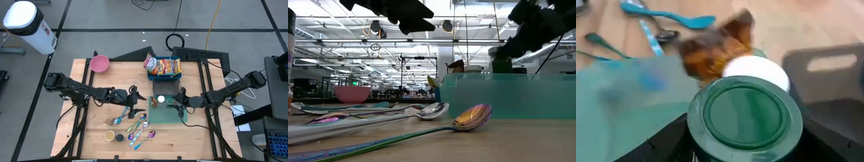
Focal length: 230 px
[request] Estimate the distance that separates point (699, 128) and the green lid at (745, 118). Round it.
[reply] 0.02 metres
[request] How far off is the green lid at (745, 118) from whoever took this picture?
[A] 0.18 metres
[B] 0.06 metres
[C] 0.08 metres
[D] 0.12 metres
[reply] C
[request] Range to point (672, 26)?
[A] 1.28 metres
[B] 0.39 metres
[C] 0.58 metres
[D] 0.86 metres
[reply] B
[request] Q: distance between point (641, 7) and point (672, 26)?
[A] 0.07 metres
[B] 0.15 metres
[C] 0.31 metres
[reply] A
